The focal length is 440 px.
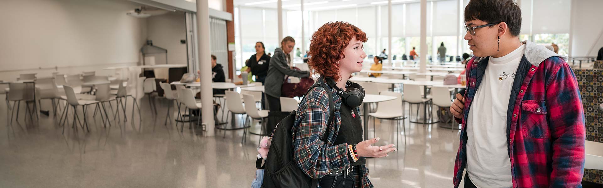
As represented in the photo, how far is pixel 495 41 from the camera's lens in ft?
5.44

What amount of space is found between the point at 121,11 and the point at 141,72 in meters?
1.93

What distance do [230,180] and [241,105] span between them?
2.10m

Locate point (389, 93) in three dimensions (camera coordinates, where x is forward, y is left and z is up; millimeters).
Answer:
(6512, -1321, 2)

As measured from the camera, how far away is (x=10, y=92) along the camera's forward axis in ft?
26.3

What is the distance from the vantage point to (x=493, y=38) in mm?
1657

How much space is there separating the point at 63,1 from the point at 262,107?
6156 mm

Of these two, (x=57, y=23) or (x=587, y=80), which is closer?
(x=587, y=80)

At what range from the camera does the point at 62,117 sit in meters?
8.84

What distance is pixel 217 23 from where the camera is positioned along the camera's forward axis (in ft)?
43.8

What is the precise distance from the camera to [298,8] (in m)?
24.8

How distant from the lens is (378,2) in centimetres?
2312

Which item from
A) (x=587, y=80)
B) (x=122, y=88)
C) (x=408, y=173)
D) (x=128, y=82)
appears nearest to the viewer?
(x=587, y=80)

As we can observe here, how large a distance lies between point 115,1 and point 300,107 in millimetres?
12195

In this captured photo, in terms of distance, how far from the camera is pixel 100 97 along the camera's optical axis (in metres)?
7.73

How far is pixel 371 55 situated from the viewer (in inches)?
1001

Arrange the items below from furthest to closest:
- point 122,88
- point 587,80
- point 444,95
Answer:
point 122,88 > point 444,95 > point 587,80

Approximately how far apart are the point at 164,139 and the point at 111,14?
287 inches

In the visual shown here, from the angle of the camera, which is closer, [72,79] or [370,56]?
[72,79]

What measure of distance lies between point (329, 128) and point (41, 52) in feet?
31.6

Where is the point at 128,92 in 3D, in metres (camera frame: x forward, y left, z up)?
(11.24, 4.47, 0.04)

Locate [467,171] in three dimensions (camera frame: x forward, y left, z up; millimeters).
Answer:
(1842, -703, -329)

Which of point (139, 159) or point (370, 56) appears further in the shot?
point (370, 56)
